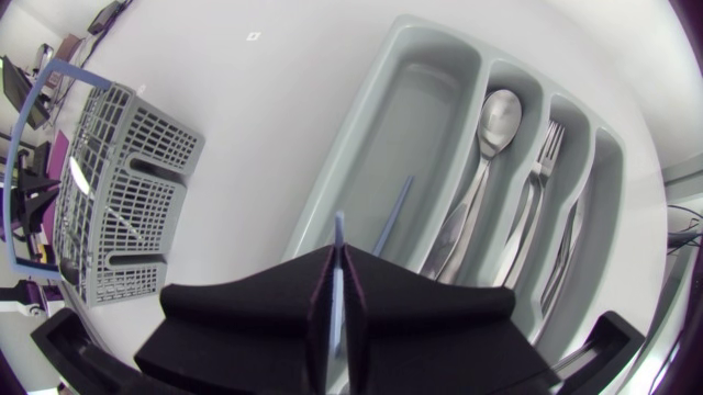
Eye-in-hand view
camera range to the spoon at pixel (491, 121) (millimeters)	191
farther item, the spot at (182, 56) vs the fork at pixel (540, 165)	spot at (182, 56)
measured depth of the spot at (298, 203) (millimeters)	229
